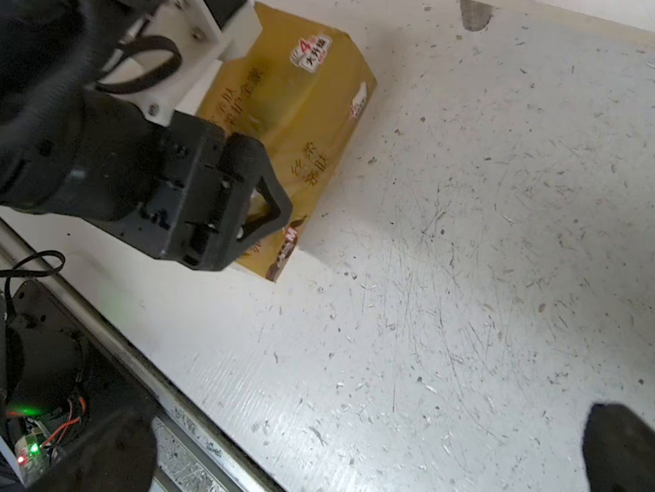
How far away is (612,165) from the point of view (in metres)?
0.316

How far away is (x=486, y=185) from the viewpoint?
346 millimetres

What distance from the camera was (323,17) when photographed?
438 millimetres

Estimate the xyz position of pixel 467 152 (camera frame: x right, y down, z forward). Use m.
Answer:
(0.116, -0.072, 0.357)

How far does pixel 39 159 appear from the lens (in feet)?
0.585

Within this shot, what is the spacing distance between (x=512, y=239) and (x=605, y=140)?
10.0 centimetres

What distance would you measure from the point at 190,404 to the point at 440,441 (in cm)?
20.1

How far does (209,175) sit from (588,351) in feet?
0.860

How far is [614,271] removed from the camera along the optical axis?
0.993ft

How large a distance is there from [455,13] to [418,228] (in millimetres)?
194

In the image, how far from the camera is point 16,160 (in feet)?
0.552

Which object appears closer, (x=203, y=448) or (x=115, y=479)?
(x=115, y=479)

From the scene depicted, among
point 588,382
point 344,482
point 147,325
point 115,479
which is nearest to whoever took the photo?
point 115,479

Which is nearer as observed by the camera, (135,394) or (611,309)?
(611,309)

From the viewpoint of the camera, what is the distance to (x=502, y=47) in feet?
1.196

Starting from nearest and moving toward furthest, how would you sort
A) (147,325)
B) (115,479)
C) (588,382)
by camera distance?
(115,479), (588,382), (147,325)

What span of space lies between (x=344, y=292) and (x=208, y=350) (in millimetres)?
125

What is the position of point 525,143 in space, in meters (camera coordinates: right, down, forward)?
(0.158, -0.076, 0.341)

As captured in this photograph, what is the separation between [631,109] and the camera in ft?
1.045

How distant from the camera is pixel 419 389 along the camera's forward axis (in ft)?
1.087

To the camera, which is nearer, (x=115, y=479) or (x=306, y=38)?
(x=115, y=479)

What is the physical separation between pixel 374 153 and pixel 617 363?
226 millimetres

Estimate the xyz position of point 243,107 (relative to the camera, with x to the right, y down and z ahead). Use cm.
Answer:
(-5.9, -9.4, 32.0)
